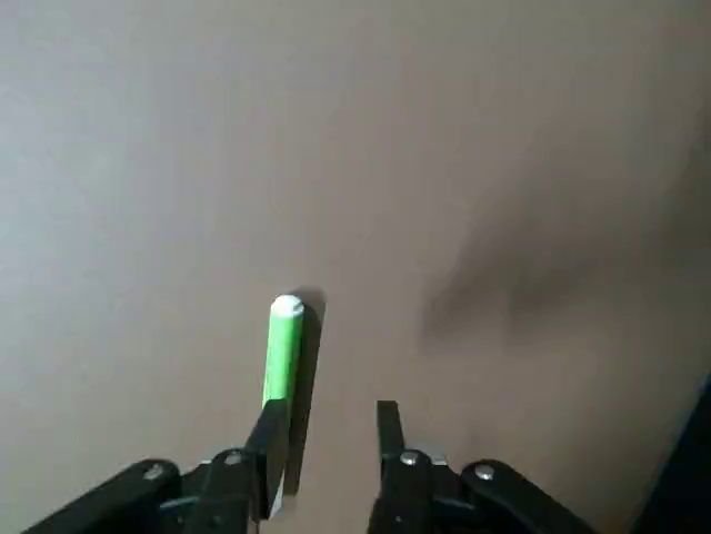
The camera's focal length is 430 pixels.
Query: Along the approach vector, what's the offset from the TCP to the green marker at 283,357?
Result: Something like 5.2 cm.
Query: Compute the x-y correction (gripper frame, no approach) needed to point the gripper at the green marker at 283,357.
Result: Slide 2.7 cm left and 0.6 cm up.
